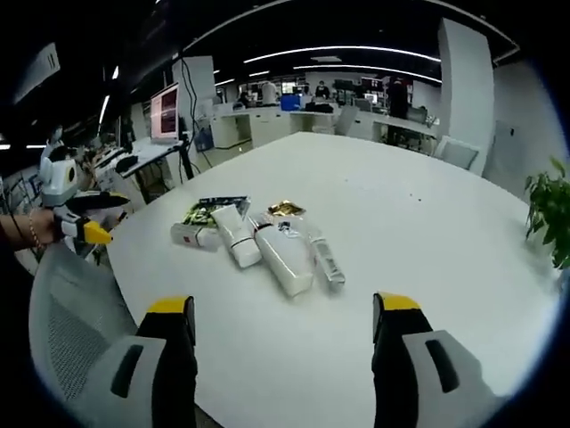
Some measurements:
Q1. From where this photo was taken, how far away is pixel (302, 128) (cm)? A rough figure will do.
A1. 279 centimeters

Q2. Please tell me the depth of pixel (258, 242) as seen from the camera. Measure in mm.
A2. 301 millimeters

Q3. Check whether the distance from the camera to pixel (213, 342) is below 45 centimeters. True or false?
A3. true

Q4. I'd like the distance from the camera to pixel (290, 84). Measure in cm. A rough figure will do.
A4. 509 centimeters

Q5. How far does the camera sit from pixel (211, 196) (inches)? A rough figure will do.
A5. 20 inches

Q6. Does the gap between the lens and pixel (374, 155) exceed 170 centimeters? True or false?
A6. false

